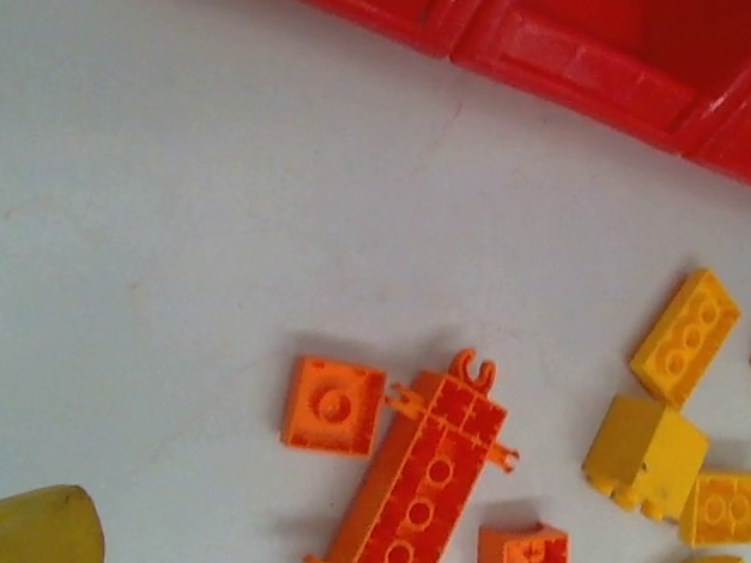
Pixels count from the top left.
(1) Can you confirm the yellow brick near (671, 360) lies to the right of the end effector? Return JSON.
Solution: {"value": true}
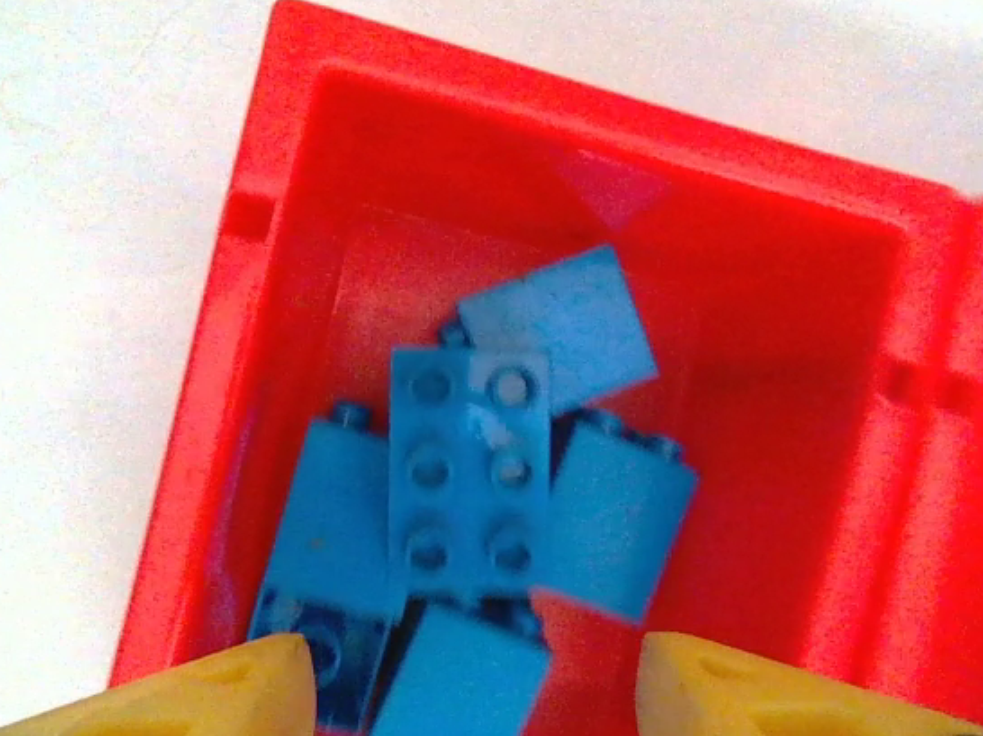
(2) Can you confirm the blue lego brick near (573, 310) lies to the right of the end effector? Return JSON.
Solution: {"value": true}
